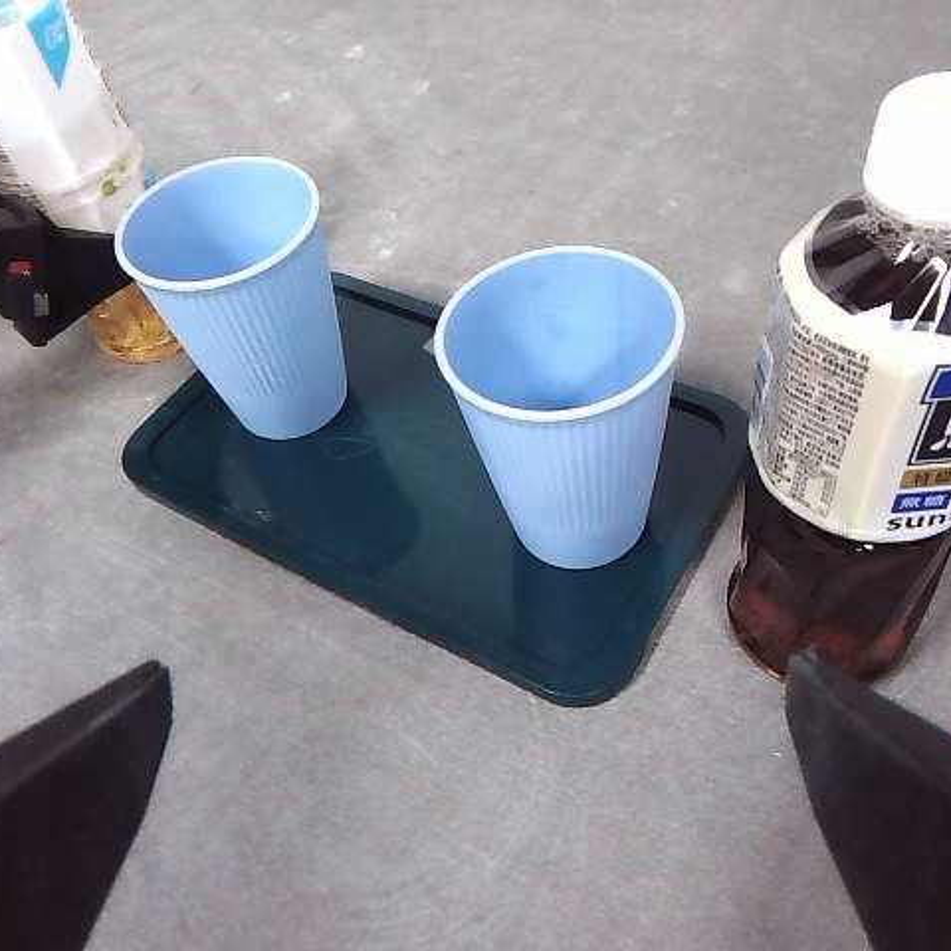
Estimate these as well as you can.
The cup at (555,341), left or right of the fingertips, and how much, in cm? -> Right by 3.0 cm.
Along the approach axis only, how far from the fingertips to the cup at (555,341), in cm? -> 23.4 cm.
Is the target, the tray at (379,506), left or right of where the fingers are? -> Left.
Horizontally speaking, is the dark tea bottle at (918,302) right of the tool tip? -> Yes.
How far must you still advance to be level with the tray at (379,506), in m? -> 0.255 m.
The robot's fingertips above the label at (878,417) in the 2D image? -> No.
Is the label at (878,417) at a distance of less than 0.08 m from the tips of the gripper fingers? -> No.
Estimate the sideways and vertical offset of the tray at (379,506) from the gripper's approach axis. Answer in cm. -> Left by 4.3 cm and down by 8.3 cm.
